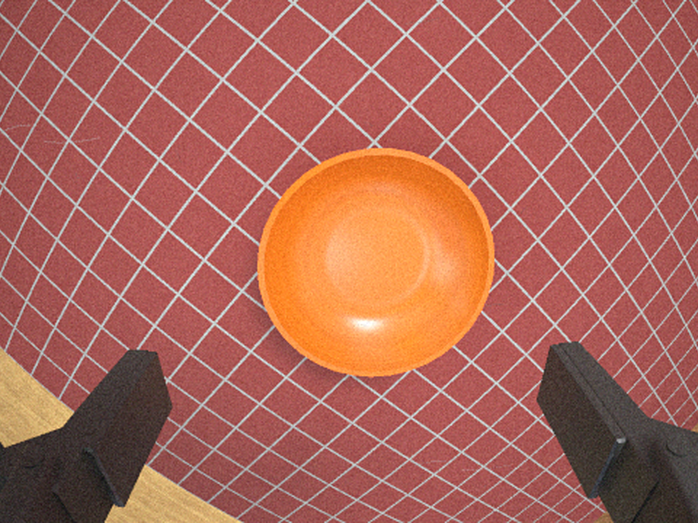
At what distance from the camera does the bowl located at (375, 262) appear?
222mm
How far would I have to move to get from the bowl located at (375, 262) to the spot at (85, 225) in a straight line?
164mm
I want to know how far the spot at (159, 191) is from the camera.
208mm
Judging from the image, how far is the spot at (543, 209) from the spot at (44, 141)?
285mm
What is the distance between the camera and the spot at (543, 209)?
224mm
In this image, is the spot at (44, 141) over 90mm away from the camera? Yes or no?
Yes
